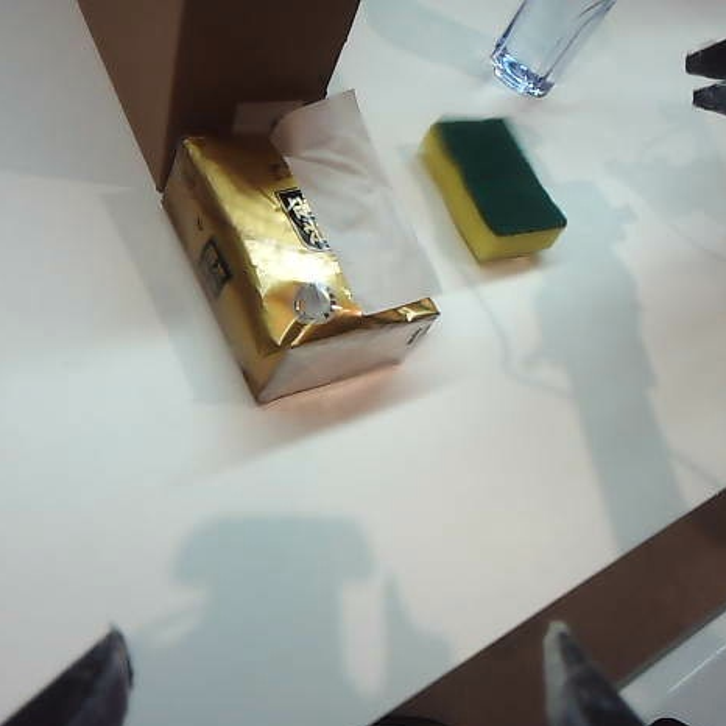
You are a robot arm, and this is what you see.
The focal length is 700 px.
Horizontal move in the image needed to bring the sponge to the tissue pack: left.
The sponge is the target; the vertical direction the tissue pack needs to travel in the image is up.
